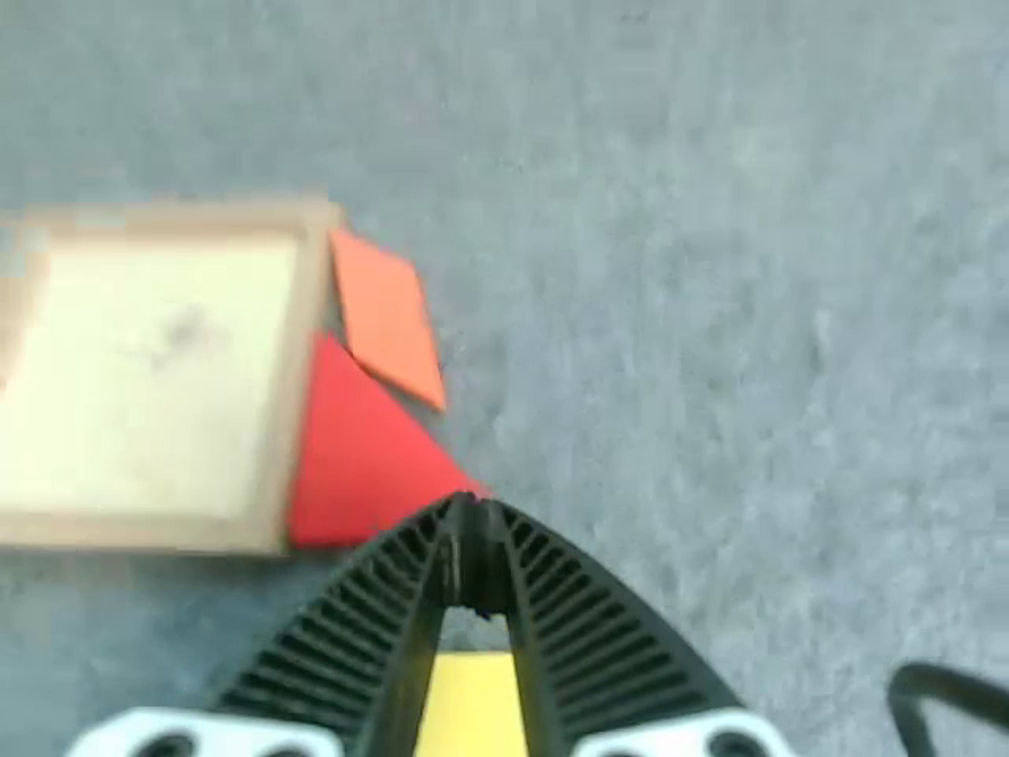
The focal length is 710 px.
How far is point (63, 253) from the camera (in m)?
0.267
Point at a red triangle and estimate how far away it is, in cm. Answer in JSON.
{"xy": [372, 469], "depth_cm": 21.3}
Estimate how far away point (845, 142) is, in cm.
23.9
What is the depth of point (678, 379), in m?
0.215
